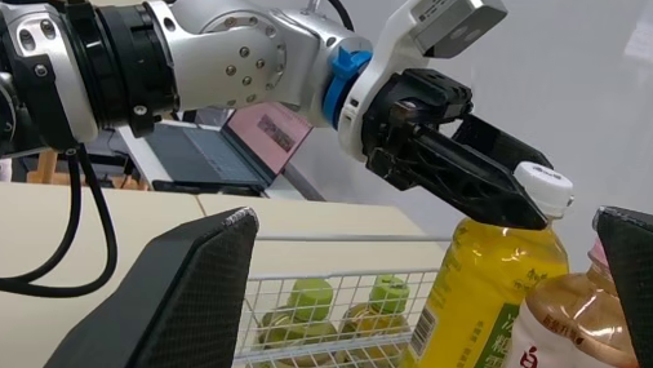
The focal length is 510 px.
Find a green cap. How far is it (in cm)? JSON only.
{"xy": [312, 293], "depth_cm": 35.2}
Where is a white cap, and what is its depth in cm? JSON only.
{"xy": [550, 187], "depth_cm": 22.3}
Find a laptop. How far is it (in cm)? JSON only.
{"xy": [238, 158], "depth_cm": 116.5}
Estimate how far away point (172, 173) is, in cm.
100.3
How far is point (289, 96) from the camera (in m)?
0.288
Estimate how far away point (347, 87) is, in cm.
26.9
